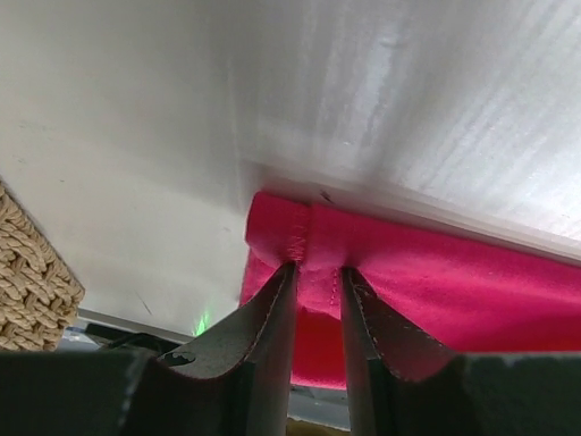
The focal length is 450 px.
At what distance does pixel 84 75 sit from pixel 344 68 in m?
0.062

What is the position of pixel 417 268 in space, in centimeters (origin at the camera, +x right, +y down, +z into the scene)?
(4.0, 1.6, 13.8)

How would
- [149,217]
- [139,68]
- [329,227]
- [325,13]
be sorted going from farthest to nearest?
[149,217] > [329,227] > [139,68] > [325,13]

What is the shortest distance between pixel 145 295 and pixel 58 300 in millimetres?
48

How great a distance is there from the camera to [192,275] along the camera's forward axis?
0.223m

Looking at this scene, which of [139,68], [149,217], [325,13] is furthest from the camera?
[149,217]

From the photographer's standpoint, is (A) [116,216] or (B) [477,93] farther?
(A) [116,216]

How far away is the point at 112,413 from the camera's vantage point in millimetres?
34

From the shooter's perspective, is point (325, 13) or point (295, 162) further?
point (295, 162)

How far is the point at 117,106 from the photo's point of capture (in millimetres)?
112

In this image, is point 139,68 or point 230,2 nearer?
point 230,2

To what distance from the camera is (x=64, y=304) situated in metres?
0.274

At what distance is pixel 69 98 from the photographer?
0.375ft

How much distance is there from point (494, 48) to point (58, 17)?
0.272 feet

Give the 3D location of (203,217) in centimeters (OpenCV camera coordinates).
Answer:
(-3.1, 0.0, 16.0)

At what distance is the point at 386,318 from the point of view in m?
0.094

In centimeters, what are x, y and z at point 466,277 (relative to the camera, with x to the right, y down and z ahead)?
(5.6, 1.9, 13.7)

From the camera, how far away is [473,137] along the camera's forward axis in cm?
9.1

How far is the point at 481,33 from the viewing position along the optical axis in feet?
0.226

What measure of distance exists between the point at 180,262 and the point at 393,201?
0.404 ft

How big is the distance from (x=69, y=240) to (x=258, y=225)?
4.88 inches

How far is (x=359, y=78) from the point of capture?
85 mm

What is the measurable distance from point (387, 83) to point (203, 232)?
0.350ft
